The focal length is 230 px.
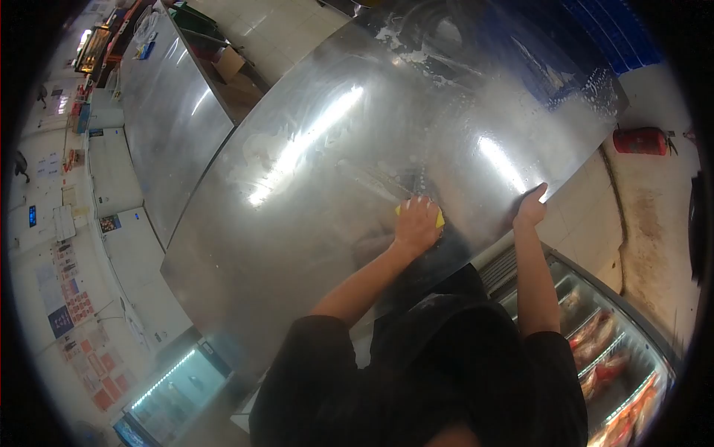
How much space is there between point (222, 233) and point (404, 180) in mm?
559

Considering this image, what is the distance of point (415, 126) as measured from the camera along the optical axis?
447 millimetres

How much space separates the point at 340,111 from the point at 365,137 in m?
0.094

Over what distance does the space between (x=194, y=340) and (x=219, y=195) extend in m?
2.098

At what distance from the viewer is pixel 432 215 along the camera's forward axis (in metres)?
0.431

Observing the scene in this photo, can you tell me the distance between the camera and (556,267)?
0.829m

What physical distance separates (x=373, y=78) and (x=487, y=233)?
0.444m

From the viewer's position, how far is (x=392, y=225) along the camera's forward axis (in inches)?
20.24

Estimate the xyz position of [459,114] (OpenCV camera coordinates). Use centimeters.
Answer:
(22.2, -25.1, 41.6)

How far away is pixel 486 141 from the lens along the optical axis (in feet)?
1.362

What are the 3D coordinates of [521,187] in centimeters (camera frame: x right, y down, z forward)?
(38.1, -9.7, 42.3)

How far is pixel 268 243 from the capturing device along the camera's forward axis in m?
0.584

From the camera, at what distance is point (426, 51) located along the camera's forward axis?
1.277ft

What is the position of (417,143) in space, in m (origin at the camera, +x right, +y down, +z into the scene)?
(0.129, -0.185, 0.456)

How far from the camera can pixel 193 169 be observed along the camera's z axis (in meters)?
0.609

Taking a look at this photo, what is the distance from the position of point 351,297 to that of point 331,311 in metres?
0.044

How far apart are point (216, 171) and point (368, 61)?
0.535 metres

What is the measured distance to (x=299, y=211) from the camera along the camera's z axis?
547 mm
